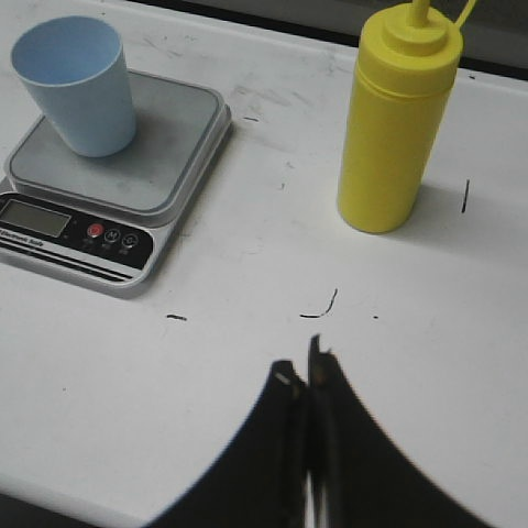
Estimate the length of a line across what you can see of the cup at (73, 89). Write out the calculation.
Physical size ≈ 7.0 cm
Edges: (42, 111), (123, 57)
Apparent size = sqrt((123 - 42)^2 + (111 - 57)^2) = 97 px
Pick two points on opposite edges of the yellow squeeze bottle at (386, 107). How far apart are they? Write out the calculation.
Physical size ≈ 5.9 cm
Edges: (351, 98), (440, 121)
Apparent size = sqrt((440 - 351)^2 + (121 - 98)^2) = 92 px
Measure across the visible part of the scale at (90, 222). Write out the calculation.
Physical size ≈ 14.8 cm
Edges: (28, 132), (182, 218)
Apparent size = sqrt((182 - 28)^2 + (218 - 132)^2) = 176 px
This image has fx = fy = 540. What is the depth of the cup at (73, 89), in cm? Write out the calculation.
Depth = focal length * physical size / apparent size = 540 * 7.0 / 97 = 39.0 cm
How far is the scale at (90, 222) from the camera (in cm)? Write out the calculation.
Depth = focal length * physical size / apparent size = 540 * 14.8 / 176 = 45.4 cm
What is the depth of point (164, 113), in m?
0.462
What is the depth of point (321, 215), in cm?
45.6
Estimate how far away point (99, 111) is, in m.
0.387
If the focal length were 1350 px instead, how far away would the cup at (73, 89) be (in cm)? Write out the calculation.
Depth = focal length * physical size / apparent size = 1350 * 7.0 / 97 = 97.4 cm
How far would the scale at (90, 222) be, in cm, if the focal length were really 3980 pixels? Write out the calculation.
Depth = focal length * physical size / apparent size = 3980 * 14.8 / 176 = 334.7 cm
